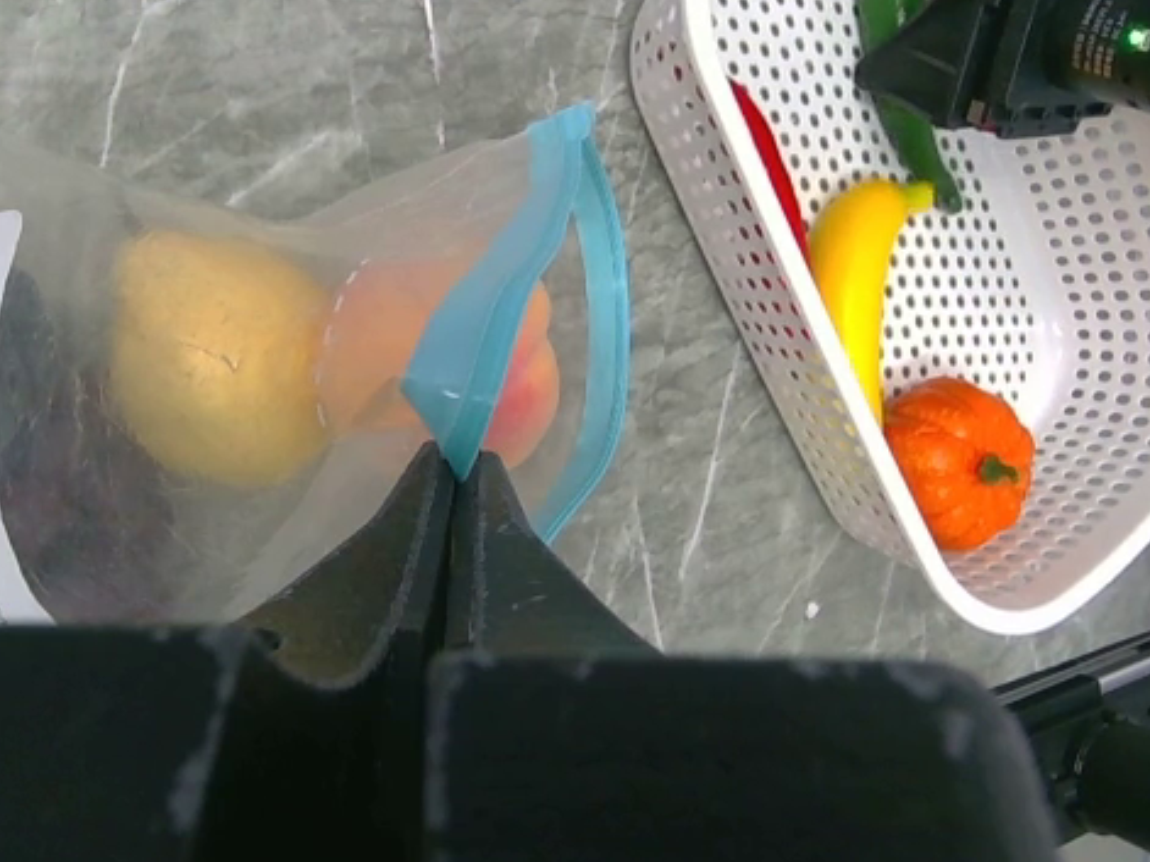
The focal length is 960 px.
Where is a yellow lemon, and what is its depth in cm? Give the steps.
Pixel: (216, 360)
Edges: (113, 358), (318, 362)
Span in the image = sqrt((318 - 113)**2 + (362 - 358)**2) = 205 px
Real span ~ 6.0 cm
Distance = focal length * real span / span in the image = 960 * 6.0 / 205 = 28.1 cm
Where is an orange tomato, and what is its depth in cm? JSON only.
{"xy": [960, 465], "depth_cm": 43.8}
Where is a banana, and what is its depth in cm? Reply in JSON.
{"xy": [853, 264], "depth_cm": 43.2}
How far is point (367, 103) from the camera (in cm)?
37.9
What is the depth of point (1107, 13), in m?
0.347
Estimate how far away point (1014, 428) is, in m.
0.451
